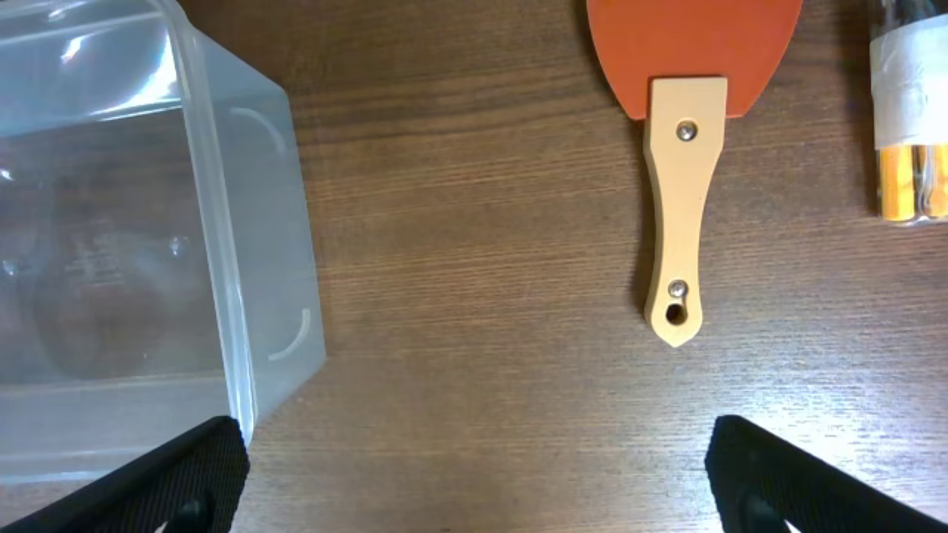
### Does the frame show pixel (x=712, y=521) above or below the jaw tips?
below

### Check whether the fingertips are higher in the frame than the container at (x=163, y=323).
no

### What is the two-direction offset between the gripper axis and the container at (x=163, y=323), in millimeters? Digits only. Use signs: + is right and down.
(-191, 85)

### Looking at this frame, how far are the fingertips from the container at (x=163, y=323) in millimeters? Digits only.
276

